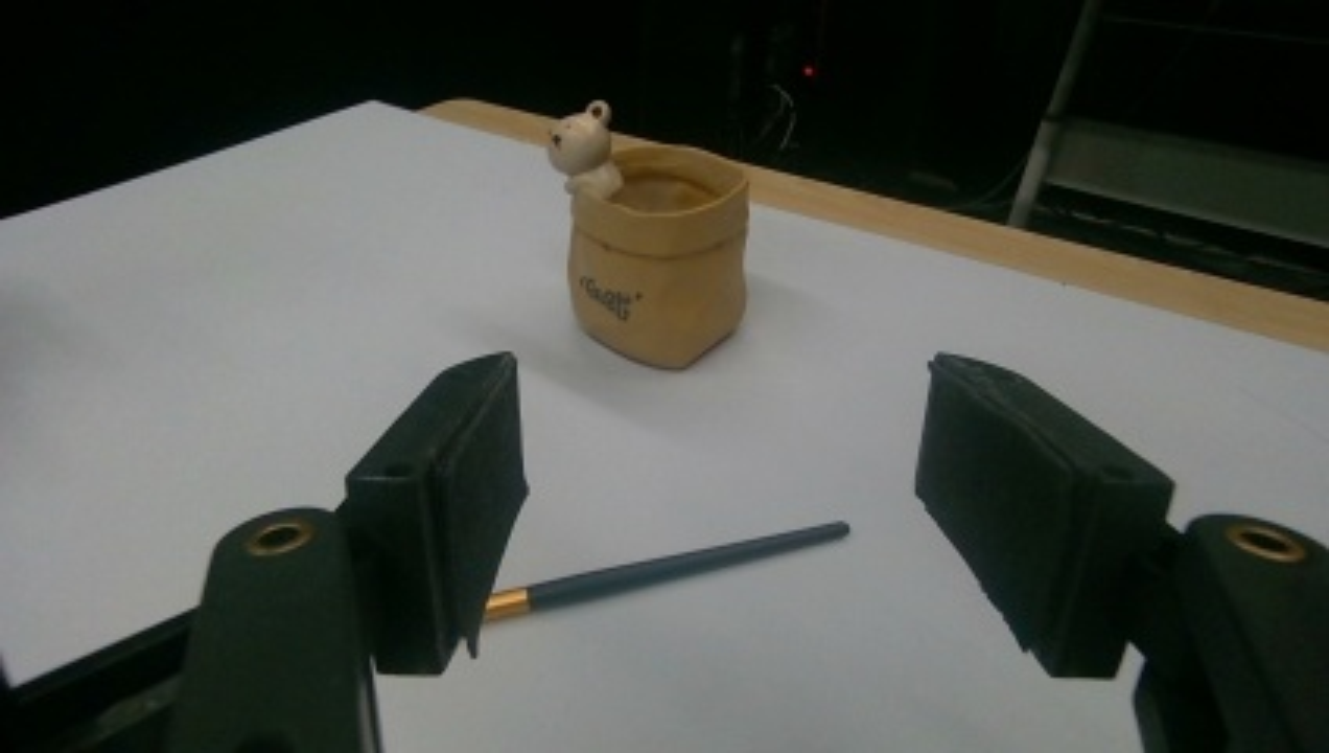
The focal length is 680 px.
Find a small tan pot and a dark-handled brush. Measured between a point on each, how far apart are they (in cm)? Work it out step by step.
Small tan pot: pixel (656, 255), depth ≈ 27.2 cm
Dark-handled brush: pixel (691, 566), depth ≈ 22.4 cm
Difference across the image ≈ 11.1 cm
Depth difference = 27.2 − 22.4 = 4.8 cm
Distance = √(difference across the image² + depth difference²) = √(11.1² + 4.8²) = 12.1 cm
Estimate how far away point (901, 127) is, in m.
1.66
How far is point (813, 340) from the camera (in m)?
0.33
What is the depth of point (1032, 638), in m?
0.08
